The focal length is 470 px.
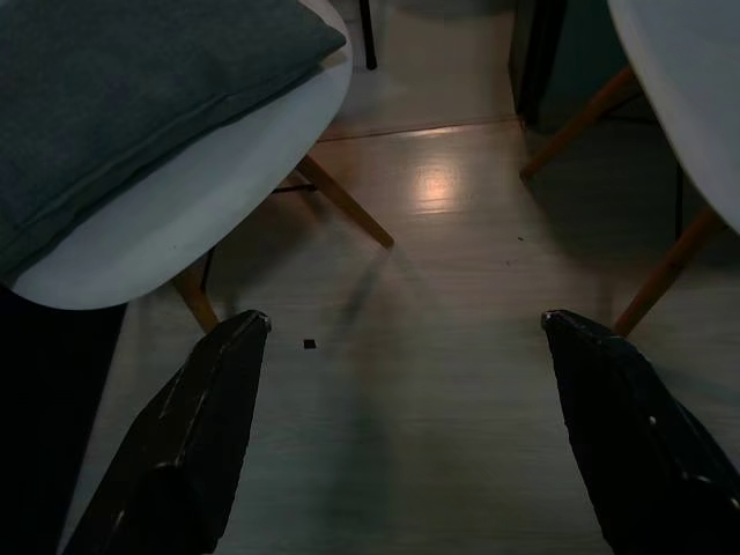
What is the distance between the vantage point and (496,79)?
3.392 feet

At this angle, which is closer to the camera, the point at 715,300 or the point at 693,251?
the point at 693,251

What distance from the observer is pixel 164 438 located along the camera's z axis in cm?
6.8

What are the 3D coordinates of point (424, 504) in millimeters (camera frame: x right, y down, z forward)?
(85, 371, 771)

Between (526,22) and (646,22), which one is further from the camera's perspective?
(526,22)

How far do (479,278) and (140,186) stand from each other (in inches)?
22.90

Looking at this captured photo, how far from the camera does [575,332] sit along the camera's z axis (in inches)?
3.80

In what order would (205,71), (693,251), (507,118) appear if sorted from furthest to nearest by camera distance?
(507,118), (693,251), (205,71)

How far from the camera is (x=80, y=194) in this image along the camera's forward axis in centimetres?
43.0

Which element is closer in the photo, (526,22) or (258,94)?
(258,94)

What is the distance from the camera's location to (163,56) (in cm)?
41.0

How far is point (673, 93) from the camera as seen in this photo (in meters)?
0.405

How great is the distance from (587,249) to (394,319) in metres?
0.370

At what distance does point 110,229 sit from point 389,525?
0.616 meters

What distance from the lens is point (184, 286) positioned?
65.7 centimetres

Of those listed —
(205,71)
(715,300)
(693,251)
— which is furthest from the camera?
(715,300)

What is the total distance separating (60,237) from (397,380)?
0.547 m

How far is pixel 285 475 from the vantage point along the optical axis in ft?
2.634

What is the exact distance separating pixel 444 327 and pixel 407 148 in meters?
0.408

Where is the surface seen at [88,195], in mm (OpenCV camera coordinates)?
(-267, -77, 441)

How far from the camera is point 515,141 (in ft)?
3.134

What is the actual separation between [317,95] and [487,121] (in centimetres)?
60.9

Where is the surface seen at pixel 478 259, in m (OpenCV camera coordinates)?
(0.194, -0.034, 0.870)
